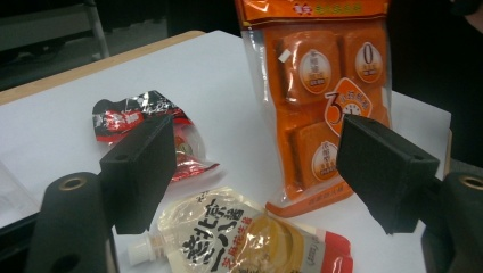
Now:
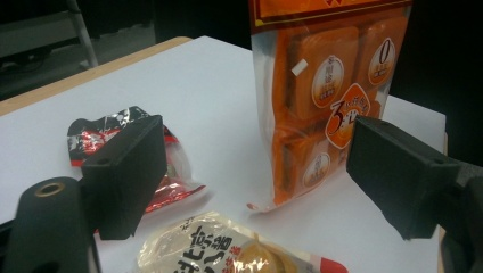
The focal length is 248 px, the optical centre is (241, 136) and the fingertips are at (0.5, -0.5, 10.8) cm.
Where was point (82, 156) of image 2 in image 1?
[106, 133]
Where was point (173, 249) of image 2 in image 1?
[190, 218]
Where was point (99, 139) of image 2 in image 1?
[121, 118]
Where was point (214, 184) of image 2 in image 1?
[228, 163]
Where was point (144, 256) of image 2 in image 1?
[163, 221]
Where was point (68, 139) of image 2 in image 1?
[93, 117]
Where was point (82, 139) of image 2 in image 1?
[106, 118]
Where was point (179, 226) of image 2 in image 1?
[195, 198]
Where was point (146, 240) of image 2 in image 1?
[165, 208]
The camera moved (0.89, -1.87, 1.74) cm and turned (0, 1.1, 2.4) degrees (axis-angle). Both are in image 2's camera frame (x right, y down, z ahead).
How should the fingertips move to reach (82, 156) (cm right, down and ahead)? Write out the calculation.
Match in image 1: (106, 133)
Lens distortion: small
Corrected for the turn = (106, 133) rotated by (0, -1.1, -2.4) degrees = (100, 139)
Disparity in x = 100 - 82 = 18 px
Pixels from centre = 100 - 241 = -141 px
Depth = (focal length * move right - pixels from centre * move ahead) / disparity = (248 * 0.89 - (-141) * 1.74) / 18 = (220.72 - (-245.34)) / 18 = 466.06 / 18 = 25.9 cm
Right of the camera ≈ -16.8 cm
Down from the camera ≈ 2.1 cm
From the fingertips = (right, down, depth) - fingertips = (-16.8, 2.1, 25.9) - (0.5, -0.5, 10.8) = (-17.3, 2.6, 15.1) cm
Between the fingers? no
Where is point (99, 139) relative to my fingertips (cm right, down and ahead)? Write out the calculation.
Match in image 1: (121, 118)
Lens distortion: small
Corrected for the turn = (121, 118) rotated by (0, -1.1, -2.4) degrees = (114, 123)
Disparity in y = 123 - 139 = -16 px
Pixels from centre = 123 - 136 = -13 px
Depth = (focal length * move down - pixels from centre * move ahead) / disparity = (248 * (-1.87) - (-13) * 1.74) / (-16) = (-463.76 - (-22.62)) / (-16) = -441.14 / (-16) = 27.6 cm
Right of the camera = (x - centre x) * depth / focal length = (99 - 241) * 27.6 / 248 = -15.8 cm
Down from the camera = (y - centre y) * depth / focal length = (139 - 136) * 27.6 / 248 = 0.3 cm
From the fingertips = (right, down, depth) - fingertips = (-15.8, 0.3, 27.6) - (0.5, -0.5, 10.8) = (-16.3, 0.8, 16.8) cm
Between the fingers? no
